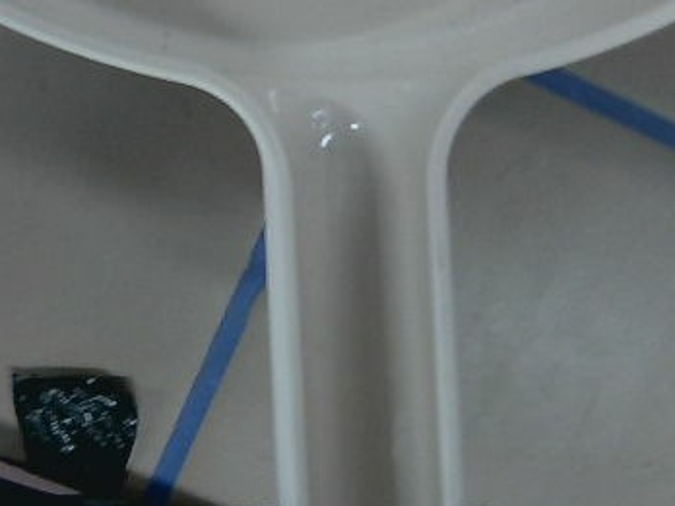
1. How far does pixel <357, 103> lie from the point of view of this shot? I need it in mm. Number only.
148
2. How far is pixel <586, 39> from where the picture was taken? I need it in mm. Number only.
158
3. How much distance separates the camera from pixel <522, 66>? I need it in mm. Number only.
153
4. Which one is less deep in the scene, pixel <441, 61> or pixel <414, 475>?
pixel <414, 475>
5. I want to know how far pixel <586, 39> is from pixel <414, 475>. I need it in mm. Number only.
80
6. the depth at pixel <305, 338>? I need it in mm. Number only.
144
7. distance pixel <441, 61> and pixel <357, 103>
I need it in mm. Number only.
27
